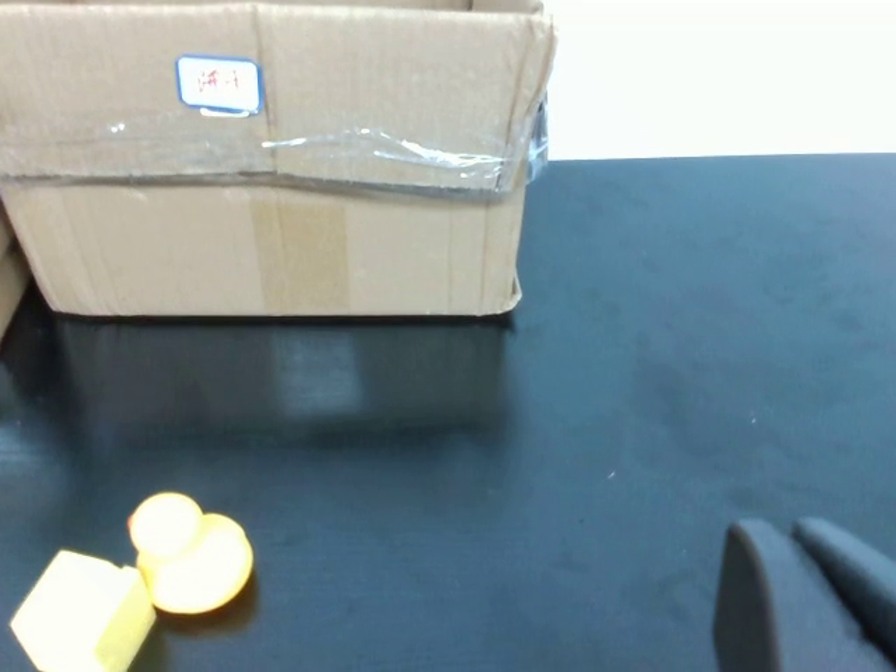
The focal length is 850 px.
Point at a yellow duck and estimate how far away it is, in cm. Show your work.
Pixel: (193, 553)
Edge pixels: (167, 493), (216, 607)
Apparent span = sqrt((216 - 167)^2 + (607 - 493)^2) = 124 px
True span: about 5.3 cm
Distance = focal length * true span / apparent span = 850 * 5.3 / 124 = 36.3 cm
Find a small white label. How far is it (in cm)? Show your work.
Pixel: (216, 84)
Edge pixels: (178, 81), (261, 88)
Apparent span = sqrt((261 - 178)^2 + (88 - 81)^2) = 83 px
True span: about 3.9 cm
Distance = focal length * true span / apparent span = 850 * 3.9 / 83 = 39.9 cm
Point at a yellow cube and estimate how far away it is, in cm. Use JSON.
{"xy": [86, 619], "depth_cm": 33.3}
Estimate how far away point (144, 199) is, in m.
0.451
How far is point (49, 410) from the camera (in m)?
0.456
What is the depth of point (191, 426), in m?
0.451
